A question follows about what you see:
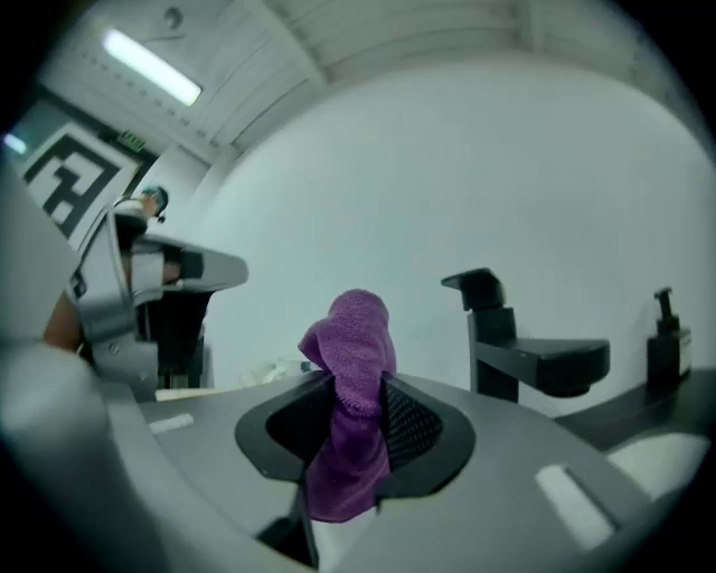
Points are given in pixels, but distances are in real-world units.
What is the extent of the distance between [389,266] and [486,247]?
15.0cm

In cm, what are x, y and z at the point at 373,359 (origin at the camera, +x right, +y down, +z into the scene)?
(0.8, 4.3, 9.4)

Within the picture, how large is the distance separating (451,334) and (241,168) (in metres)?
1.75

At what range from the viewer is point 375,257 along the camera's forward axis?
0.945 feet

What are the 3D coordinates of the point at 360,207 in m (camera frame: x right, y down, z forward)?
(0.004, -0.164, 0.337)

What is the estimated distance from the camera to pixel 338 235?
13.44 inches

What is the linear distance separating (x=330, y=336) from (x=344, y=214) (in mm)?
315

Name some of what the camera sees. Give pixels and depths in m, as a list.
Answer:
- purple cloth [350,323]: 0.100 m
- black faucet [503,337]: 0.118 m

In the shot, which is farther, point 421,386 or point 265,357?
point 265,357

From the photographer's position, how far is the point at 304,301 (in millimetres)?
331

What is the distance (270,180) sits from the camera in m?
0.63

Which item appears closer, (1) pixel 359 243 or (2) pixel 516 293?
(2) pixel 516 293

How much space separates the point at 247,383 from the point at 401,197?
43.1cm

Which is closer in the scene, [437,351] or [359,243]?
[437,351]

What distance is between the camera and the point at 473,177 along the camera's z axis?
242 millimetres

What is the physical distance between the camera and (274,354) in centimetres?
33.2

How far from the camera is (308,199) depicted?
0.44 m

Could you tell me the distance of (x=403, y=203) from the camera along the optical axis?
11.56 inches
